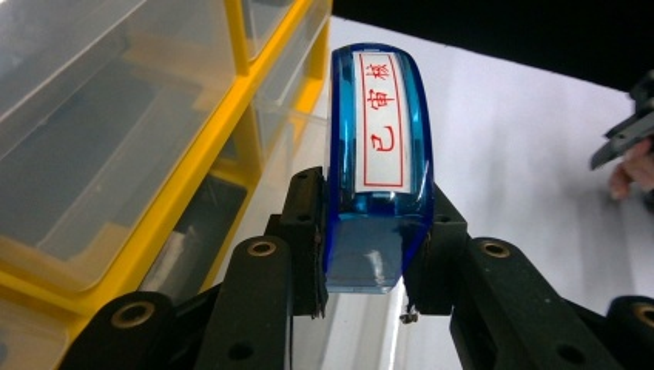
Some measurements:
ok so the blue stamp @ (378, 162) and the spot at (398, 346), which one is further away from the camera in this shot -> spot at (398, 346)
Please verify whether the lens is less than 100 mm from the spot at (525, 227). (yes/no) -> no
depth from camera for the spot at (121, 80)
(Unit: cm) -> 9.4
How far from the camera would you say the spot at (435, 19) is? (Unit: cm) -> 45.1
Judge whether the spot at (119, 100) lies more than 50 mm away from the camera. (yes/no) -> yes
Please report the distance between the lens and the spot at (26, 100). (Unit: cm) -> 7.0
